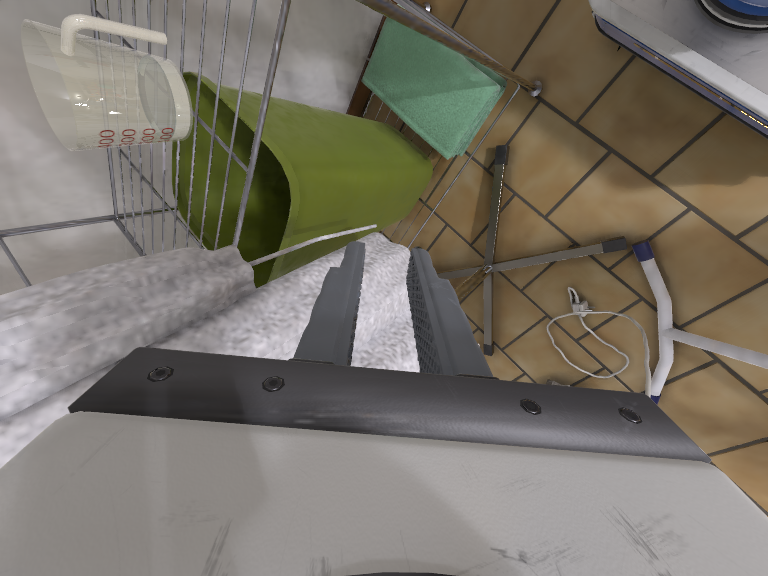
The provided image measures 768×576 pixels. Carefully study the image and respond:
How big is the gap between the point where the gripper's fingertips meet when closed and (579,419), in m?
0.15

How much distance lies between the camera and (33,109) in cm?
54.5

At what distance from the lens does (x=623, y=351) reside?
902mm

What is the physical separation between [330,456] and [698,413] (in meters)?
1.19

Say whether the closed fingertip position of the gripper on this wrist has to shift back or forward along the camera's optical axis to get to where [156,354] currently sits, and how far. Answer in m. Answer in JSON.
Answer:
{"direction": "back", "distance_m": 0.133}

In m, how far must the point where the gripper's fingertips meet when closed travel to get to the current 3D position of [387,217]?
0.71

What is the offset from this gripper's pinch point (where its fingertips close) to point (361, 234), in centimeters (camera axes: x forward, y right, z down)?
(62.8, -6.0, -12.3)

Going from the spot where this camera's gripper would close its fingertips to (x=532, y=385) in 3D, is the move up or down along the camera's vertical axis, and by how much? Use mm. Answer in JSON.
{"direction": "down", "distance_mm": 41}

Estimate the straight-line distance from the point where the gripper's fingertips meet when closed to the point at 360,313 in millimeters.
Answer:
231

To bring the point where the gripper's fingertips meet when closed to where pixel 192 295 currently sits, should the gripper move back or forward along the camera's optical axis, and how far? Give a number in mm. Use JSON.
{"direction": "forward", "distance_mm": 95}

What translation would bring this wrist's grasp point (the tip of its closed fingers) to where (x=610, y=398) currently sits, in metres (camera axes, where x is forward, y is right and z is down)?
(-0.128, 0.055, 0.044)

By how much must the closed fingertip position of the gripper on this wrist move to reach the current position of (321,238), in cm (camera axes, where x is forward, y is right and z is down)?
(25.4, -9.1, -5.5)

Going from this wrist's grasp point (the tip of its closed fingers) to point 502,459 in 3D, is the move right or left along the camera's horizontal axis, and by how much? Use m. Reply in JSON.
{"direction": "right", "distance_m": 0.021}

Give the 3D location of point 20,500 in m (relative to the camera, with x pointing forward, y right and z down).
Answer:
(0.045, -0.051, 0.030)

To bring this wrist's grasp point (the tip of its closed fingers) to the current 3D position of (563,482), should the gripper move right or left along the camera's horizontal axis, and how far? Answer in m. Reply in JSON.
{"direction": "right", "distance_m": 0.030}

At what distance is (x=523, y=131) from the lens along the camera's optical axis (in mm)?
863

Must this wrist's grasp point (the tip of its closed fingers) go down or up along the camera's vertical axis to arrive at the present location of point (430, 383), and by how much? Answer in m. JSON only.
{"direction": "down", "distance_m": 0.039}

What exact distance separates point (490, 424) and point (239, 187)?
88.8 cm

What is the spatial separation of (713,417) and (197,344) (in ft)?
3.91

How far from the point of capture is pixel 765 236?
673 millimetres
